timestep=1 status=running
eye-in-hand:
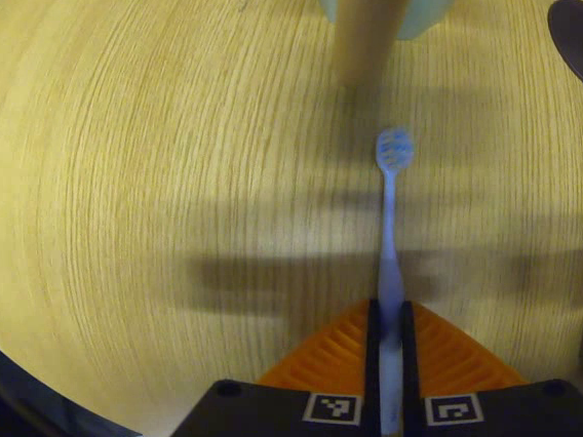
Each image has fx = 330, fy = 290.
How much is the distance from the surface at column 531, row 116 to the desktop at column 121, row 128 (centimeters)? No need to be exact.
23
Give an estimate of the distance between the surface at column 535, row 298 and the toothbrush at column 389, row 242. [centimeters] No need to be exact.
10
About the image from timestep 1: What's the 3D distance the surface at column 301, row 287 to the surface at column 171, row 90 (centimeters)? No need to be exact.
13
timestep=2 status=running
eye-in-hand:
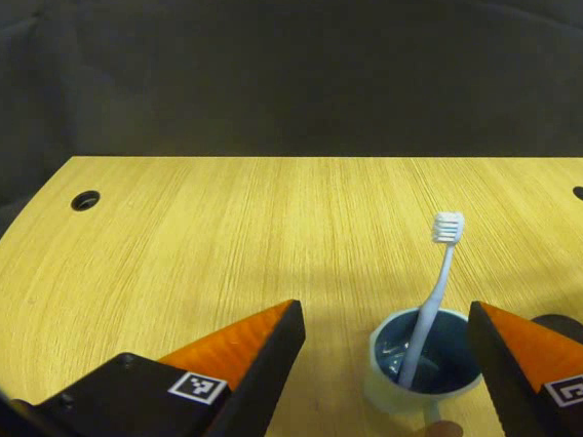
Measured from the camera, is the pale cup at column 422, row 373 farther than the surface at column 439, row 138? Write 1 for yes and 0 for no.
0
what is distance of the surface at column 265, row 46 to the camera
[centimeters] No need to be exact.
40
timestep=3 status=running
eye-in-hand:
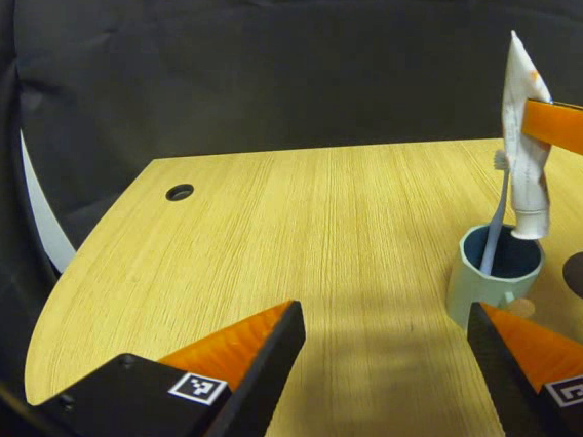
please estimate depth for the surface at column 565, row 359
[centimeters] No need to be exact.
8
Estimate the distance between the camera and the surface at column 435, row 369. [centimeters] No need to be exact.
27
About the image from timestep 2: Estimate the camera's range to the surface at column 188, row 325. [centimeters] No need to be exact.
32
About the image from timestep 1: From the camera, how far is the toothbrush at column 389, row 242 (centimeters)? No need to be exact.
15
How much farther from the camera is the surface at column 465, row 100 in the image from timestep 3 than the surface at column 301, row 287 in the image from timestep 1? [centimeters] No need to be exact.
35
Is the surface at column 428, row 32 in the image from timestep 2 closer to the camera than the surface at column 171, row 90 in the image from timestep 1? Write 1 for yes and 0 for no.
0
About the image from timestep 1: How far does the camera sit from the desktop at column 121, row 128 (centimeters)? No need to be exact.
16
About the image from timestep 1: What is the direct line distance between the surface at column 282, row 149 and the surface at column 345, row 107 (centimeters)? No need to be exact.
4
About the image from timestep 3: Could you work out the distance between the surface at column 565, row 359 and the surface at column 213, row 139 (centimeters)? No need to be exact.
67
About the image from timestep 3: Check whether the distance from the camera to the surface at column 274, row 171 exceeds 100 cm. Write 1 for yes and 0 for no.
0
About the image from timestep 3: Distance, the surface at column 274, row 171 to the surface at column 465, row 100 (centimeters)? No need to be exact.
39
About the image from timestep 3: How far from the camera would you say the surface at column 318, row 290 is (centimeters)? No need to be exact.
38
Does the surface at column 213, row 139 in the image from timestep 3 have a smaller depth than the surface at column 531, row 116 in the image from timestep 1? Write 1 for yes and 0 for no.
0
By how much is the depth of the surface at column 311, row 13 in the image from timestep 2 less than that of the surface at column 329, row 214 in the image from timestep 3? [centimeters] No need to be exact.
14
